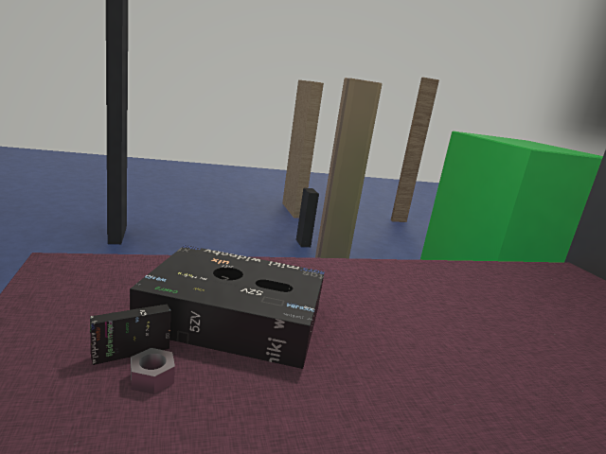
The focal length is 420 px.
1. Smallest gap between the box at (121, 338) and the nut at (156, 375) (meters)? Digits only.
0.02
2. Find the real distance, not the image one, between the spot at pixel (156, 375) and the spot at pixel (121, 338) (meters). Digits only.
0.06
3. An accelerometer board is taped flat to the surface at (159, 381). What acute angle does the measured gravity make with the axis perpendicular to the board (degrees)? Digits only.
90
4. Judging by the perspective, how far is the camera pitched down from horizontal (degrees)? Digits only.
18
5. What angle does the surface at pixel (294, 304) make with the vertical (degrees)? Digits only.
90
